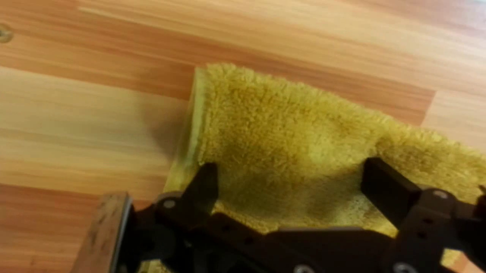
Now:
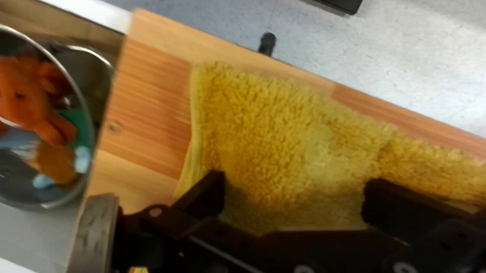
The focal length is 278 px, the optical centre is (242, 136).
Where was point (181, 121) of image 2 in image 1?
[77, 13]
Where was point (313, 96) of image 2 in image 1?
moved
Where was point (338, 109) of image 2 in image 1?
moved
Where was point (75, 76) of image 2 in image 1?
out of view
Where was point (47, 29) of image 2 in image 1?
out of view
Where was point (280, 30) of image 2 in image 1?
out of view
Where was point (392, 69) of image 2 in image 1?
out of view
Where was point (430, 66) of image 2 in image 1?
out of view
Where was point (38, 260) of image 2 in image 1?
out of view
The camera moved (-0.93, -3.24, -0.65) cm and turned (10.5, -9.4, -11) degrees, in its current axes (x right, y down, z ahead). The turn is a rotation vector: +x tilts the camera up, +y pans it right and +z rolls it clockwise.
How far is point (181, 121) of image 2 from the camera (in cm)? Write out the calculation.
Match in image 1: (77, 13)
Lens distortion: small
Corrected for the turn = (77, 13) rotated by (-10.5, 9.4, 11) degrees = (160, 55)
Shift in y = 55 − 121 = -66 px
Pixels from centre = 55 − 136 = -81 px
Depth = (focal length × move down − pixels from centre × move ahead) ÷ shift = (278 × (-3.24) − (-81) × (-0.65)) ÷ (-66) = (-900.72 − 52.65) ÷ (-66) = -953.37 ÷ (-66) = 14.4 cm
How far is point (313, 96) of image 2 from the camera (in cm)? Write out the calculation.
Match in image 1: it moved, so can't triangulate
Depth ≈ 12.6 cm
